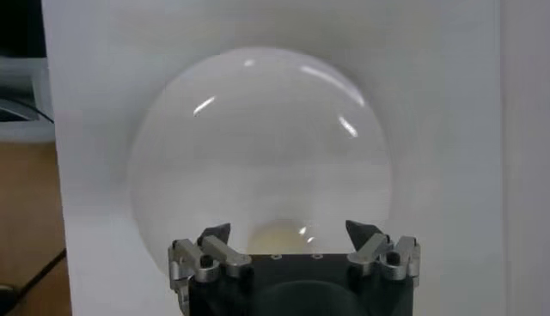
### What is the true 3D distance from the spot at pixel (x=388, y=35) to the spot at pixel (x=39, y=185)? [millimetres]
About 1185 mm.

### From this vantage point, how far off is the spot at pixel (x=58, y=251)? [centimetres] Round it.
About 100 cm.

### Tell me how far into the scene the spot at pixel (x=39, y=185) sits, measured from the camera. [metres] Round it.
About 0.98 m.

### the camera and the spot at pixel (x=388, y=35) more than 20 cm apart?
Yep.

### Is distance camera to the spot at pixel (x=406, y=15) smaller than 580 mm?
Yep.

